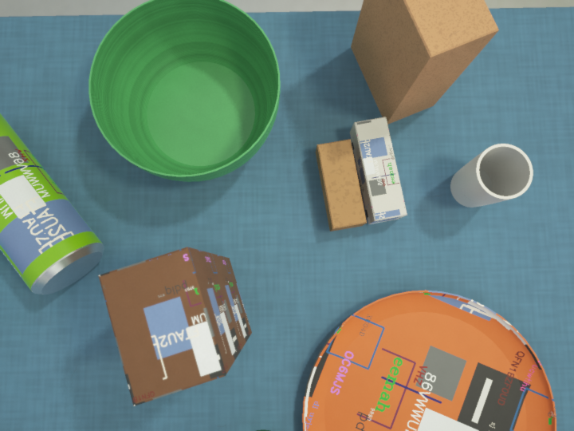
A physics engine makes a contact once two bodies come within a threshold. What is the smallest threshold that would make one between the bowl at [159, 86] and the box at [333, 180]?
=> roughly 3.5 centimeters
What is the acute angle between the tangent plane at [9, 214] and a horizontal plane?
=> roughly 1 deg
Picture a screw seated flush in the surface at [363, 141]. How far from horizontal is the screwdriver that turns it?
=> roughly 89 deg
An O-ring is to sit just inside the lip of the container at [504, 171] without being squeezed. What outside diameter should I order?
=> roughly 3.2 centimeters
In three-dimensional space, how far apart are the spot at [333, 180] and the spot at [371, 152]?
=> roughly 3.3 centimeters
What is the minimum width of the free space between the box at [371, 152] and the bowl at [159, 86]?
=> roughly 5.6 centimeters
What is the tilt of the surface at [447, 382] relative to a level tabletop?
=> roughly 0 deg
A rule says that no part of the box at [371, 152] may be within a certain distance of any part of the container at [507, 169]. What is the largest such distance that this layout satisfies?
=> roughly 4.1 centimeters
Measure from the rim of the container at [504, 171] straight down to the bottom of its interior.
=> roughly 5.1 centimeters
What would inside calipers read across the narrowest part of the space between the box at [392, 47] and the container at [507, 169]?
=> roughly 5.0 centimeters
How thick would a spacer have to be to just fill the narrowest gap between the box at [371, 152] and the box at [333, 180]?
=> roughly 0.4 centimeters
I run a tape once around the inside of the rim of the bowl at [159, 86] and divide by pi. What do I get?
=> roughly 11.9 centimeters
